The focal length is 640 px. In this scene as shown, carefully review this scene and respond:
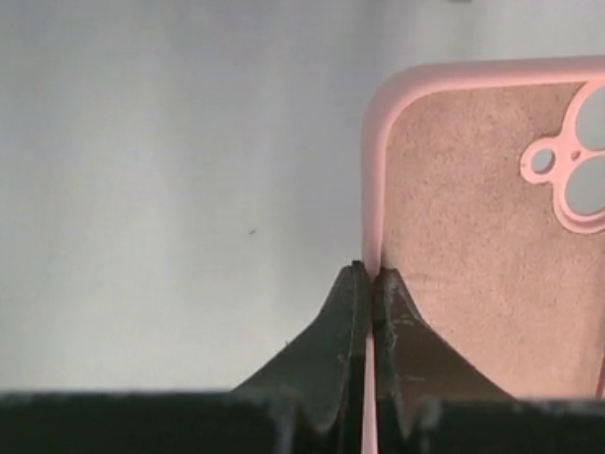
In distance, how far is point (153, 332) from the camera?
0.245 m

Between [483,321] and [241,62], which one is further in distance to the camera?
[241,62]

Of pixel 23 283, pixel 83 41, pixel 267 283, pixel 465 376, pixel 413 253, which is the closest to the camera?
pixel 465 376

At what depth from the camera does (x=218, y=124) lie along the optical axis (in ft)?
0.698

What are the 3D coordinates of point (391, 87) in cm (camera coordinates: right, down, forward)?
(1.9, -2.9, 13.1)

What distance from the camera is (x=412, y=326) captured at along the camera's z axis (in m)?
0.104

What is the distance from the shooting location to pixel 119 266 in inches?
8.97

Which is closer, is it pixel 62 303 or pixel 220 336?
pixel 62 303

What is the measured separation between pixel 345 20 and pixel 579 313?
118 millimetres

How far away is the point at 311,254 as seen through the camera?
248mm

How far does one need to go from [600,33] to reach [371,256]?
0.535 feet

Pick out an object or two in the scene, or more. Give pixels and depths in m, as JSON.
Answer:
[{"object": "pink phone case", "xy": [519, 235], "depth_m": 0.155}]

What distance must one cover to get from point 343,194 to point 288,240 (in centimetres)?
2.7

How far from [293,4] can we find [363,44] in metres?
0.028

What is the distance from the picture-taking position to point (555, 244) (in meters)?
0.159

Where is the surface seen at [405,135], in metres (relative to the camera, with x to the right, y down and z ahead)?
(0.023, -0.020, 0.137)

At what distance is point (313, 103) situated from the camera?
21.8 cm

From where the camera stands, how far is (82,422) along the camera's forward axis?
0.035 m
